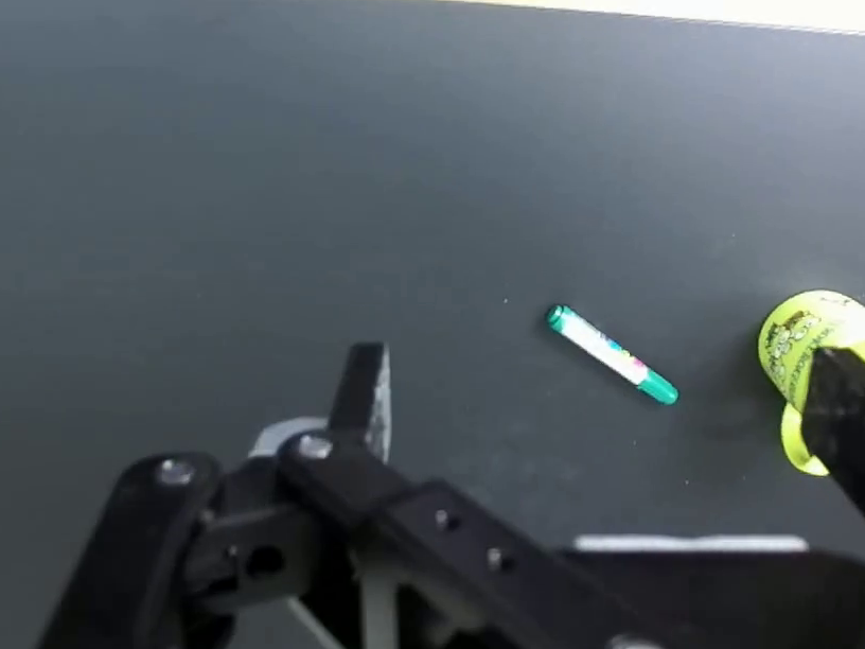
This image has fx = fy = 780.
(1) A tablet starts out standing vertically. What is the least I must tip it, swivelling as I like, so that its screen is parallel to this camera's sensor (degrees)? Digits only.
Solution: 70
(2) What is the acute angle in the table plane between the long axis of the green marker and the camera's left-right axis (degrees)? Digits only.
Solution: 36
